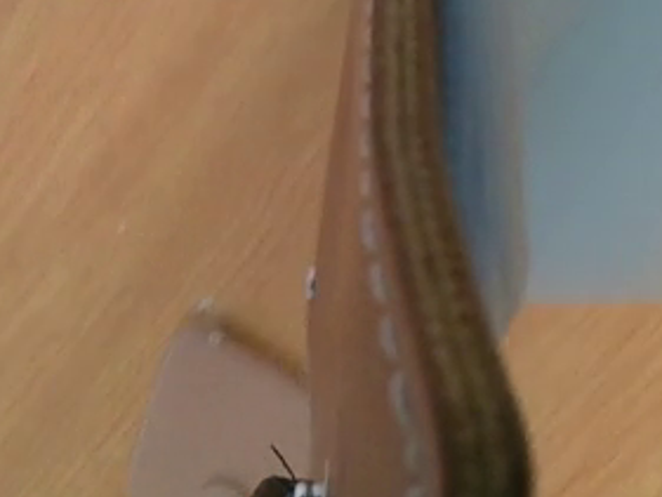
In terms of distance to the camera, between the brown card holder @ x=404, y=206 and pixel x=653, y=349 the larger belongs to pixel x=653, y=349.
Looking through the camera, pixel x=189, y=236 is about 38.0 centimetres away.
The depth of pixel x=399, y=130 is 6.2 centimetres.
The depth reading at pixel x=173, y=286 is 38.3 centimetres.
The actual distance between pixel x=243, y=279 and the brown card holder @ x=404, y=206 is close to 30.4 centimetres.
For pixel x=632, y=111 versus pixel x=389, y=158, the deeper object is pixel x=632, y=111.
